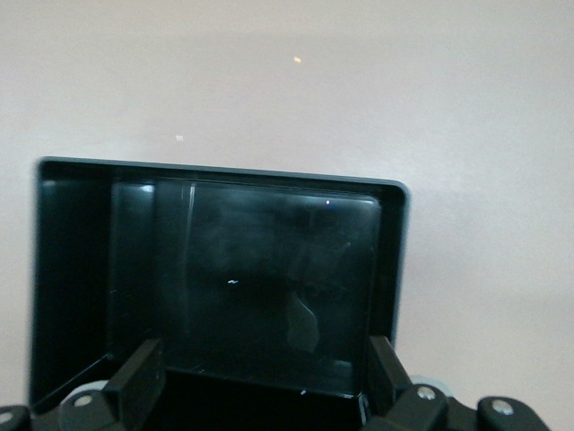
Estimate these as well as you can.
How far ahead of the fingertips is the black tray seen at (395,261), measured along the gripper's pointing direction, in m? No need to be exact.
0.13 meters.
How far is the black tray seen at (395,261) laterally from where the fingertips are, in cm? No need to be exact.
Right 10 centimeters.
